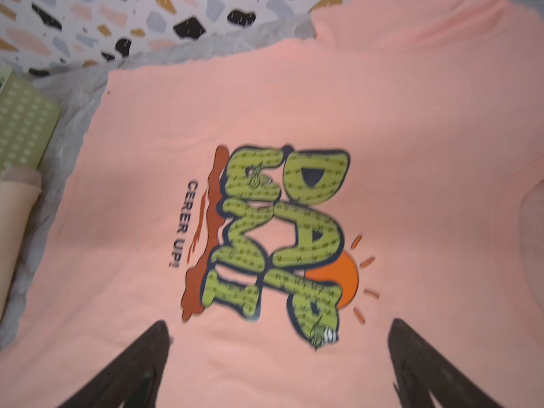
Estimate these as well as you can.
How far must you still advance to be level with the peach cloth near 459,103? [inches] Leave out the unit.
7.7
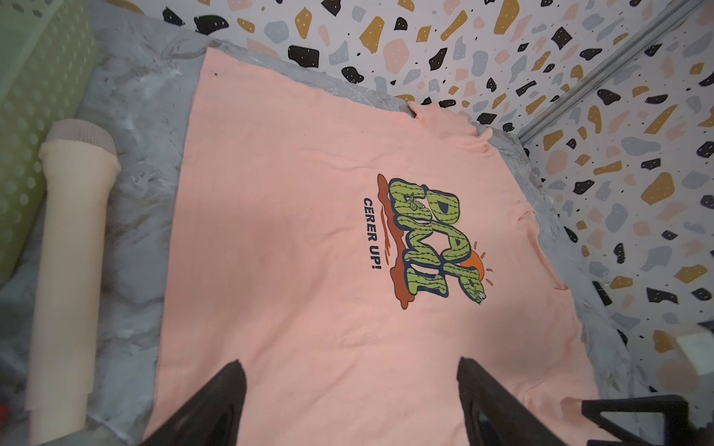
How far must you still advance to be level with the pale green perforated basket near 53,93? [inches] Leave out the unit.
7.6
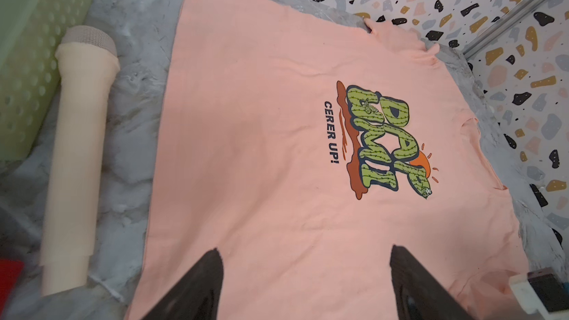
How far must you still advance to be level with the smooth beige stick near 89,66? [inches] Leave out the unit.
6.7
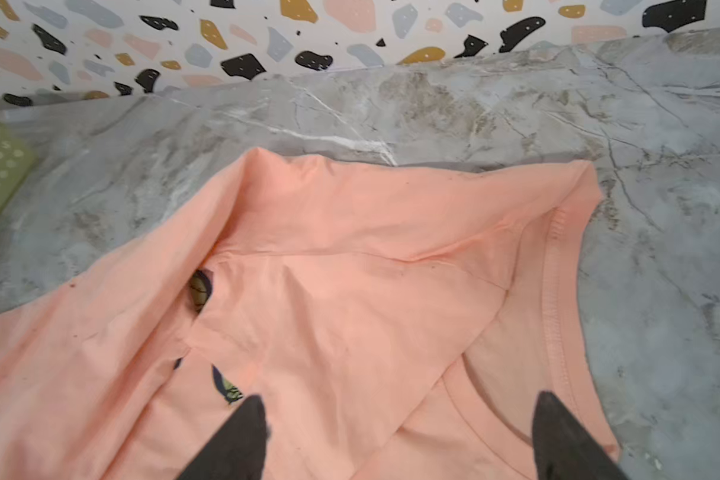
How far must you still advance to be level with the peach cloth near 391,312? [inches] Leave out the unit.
6.8
